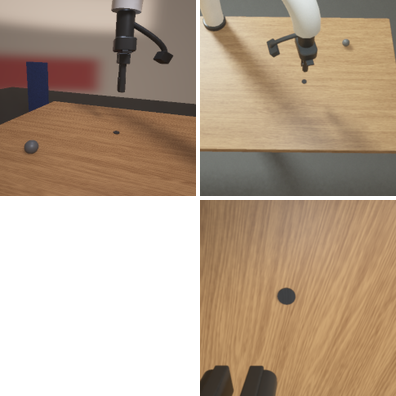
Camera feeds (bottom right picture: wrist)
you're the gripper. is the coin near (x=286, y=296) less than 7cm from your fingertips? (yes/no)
no
